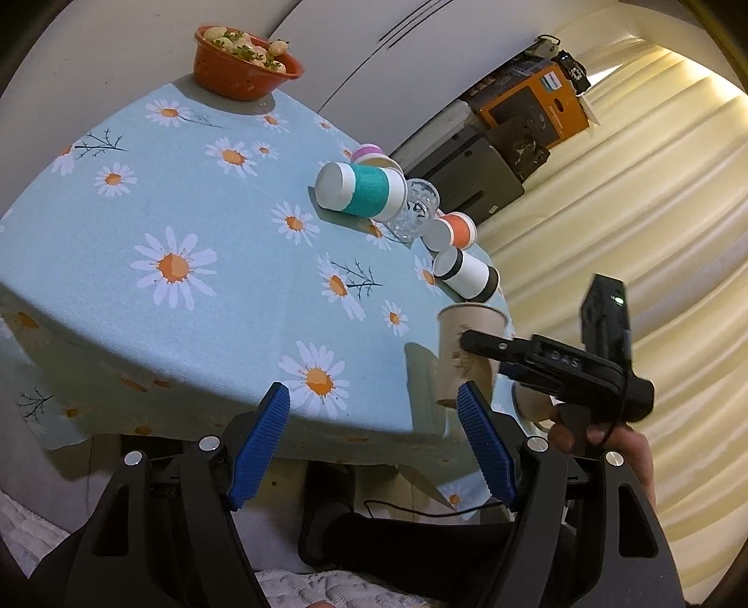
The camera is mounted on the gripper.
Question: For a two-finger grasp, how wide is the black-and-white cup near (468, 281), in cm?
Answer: 6 centimetres, roughly.

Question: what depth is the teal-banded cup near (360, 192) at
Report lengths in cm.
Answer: Maybe 29 centimetres.

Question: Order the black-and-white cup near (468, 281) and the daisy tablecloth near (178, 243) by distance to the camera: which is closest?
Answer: Should be the daisy tablecloth.

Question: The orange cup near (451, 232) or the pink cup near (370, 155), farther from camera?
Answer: The orange cup sits farther back.

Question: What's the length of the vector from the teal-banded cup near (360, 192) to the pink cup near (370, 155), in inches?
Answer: approx 3 inches

